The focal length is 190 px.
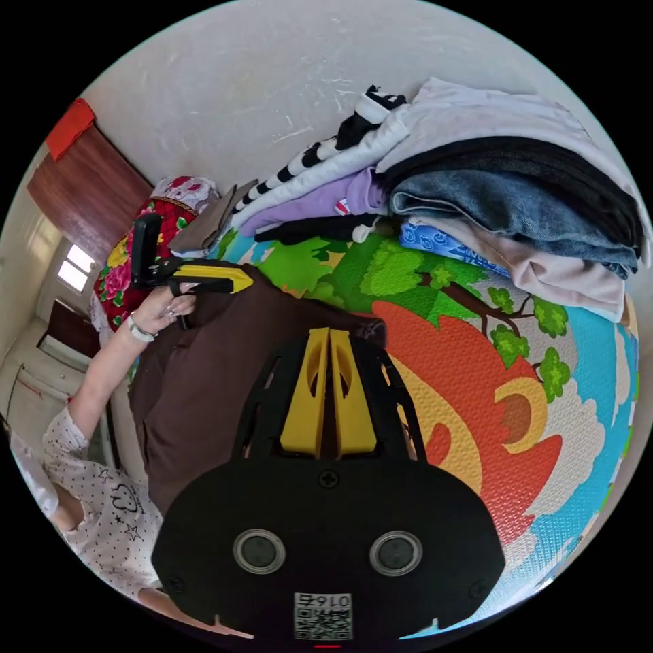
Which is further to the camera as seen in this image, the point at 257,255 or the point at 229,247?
the point at 229,247

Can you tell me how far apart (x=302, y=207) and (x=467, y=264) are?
25.3 centimetres

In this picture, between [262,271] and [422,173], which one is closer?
[422,173]

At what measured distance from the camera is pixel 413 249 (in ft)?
0.781

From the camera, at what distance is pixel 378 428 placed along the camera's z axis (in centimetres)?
6.3

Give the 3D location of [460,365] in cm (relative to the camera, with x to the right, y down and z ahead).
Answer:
(12.7, 3.2, 15.5)

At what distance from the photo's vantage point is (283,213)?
0.947ft

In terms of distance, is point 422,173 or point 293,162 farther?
point 293,162

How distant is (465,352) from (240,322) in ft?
0.962

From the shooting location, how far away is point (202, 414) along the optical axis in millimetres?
233

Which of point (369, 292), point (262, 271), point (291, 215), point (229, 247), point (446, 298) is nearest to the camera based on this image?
point (446, 298)

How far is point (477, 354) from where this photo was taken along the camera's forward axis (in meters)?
0.152

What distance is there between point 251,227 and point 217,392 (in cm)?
35.5

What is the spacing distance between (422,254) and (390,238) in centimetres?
6.0

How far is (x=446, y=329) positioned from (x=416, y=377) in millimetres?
60

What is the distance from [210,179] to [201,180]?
0.155 ft

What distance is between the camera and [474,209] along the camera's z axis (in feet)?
0.349

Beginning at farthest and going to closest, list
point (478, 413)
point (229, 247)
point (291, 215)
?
point (229, 247) → point (291, 215) → point (478, 413)

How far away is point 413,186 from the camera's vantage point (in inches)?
5.38

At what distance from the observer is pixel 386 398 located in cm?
7.4

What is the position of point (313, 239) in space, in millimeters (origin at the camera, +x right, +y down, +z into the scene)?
(-27, -168, 327)

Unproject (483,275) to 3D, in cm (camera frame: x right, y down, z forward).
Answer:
(19.3, -7.0, 18.5)

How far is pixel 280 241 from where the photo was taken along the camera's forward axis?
36.1cm
